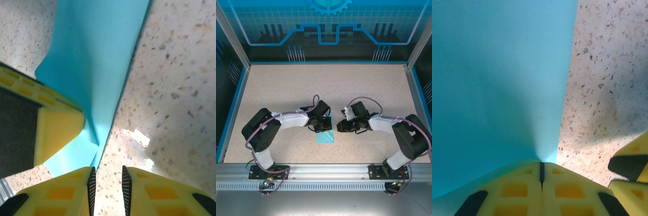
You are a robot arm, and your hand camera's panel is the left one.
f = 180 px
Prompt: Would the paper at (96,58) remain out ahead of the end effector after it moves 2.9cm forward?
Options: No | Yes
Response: Yes

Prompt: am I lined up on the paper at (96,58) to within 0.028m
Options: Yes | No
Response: No

